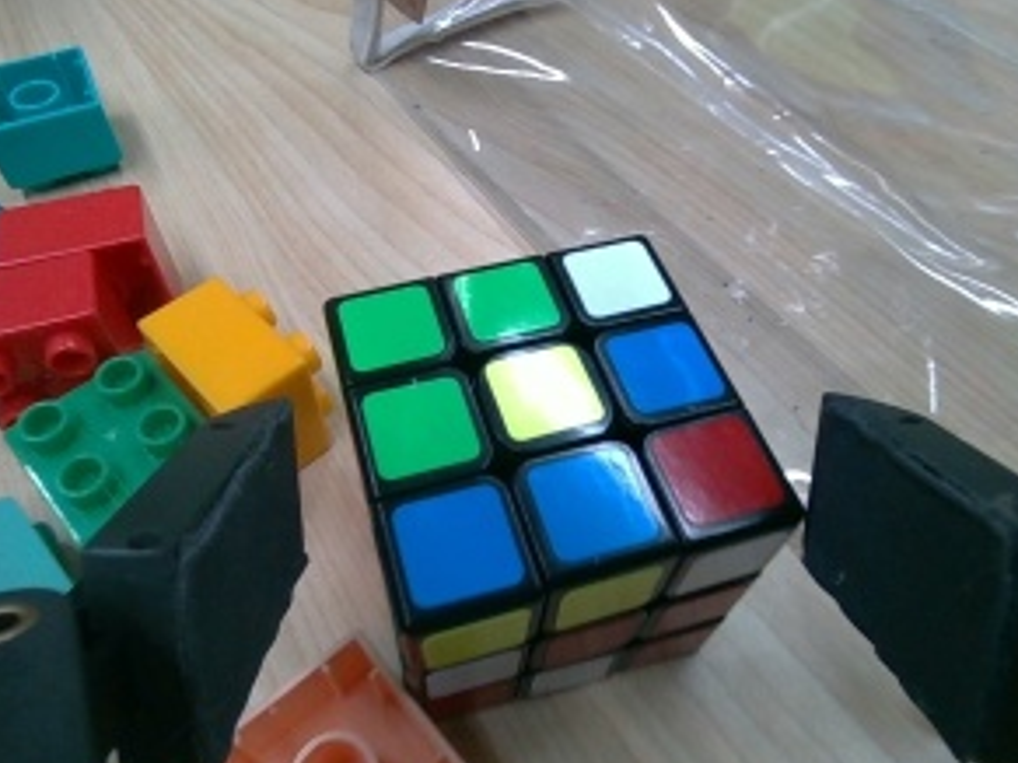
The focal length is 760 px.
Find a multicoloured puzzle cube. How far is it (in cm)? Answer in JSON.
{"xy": [585, 505], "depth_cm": 10.1}
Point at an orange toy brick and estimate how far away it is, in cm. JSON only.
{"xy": [239, 365], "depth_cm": 14.4}
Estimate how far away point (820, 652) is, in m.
0.146
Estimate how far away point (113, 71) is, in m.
0.252
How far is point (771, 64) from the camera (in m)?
0.258
